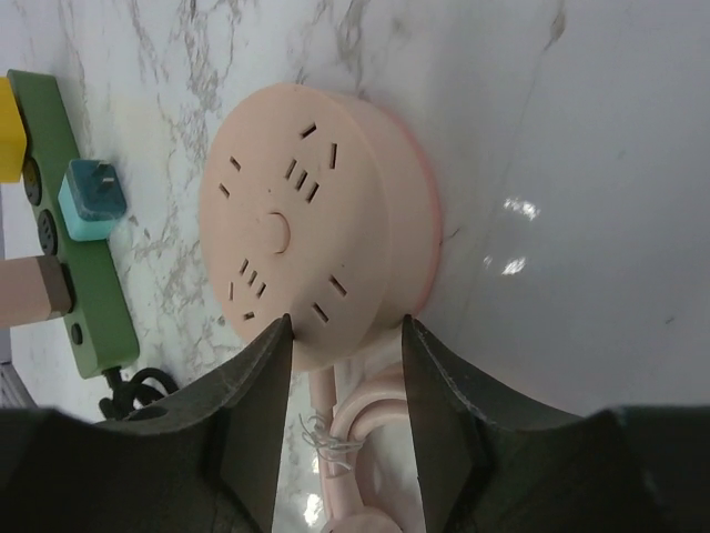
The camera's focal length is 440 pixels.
Input: Which side of the pink round power strip, left or right, should a spoon go if it must sit between the pink round power strip and the cube at <92, 202> in the picture?
Output: left
Input: If you widened the canvas to add room next to the pink round power strip on the side away from the cube at <92, 202>, which edge would you extend, right or left?
Output: right
Input: If a flash went off at the camera, which object would its light reach first, the cube at <92, 202> or the pink round power strip?
Output: the pink round power strip
